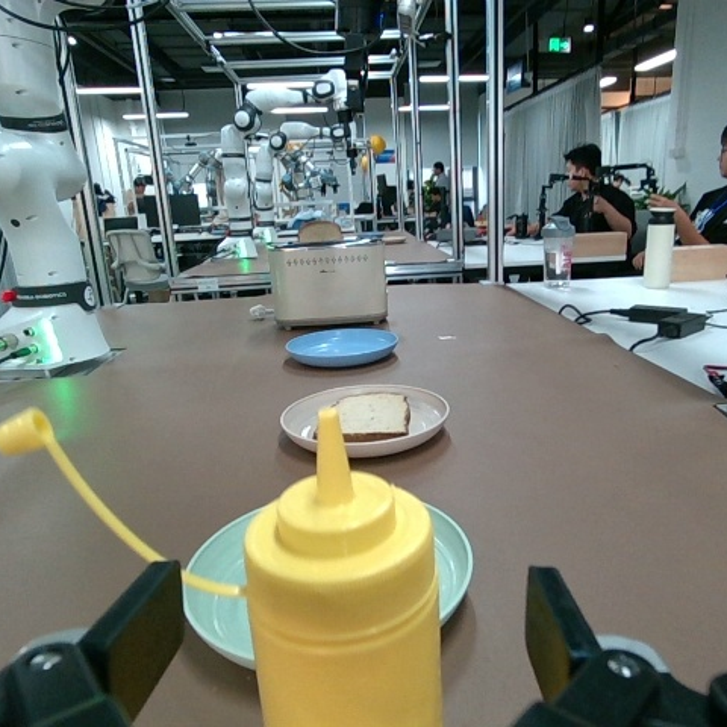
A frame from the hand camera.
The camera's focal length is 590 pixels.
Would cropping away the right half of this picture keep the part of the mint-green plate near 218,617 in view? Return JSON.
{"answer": "yes"}
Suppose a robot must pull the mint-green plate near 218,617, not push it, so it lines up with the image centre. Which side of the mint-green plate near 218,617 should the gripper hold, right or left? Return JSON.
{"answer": "right"}
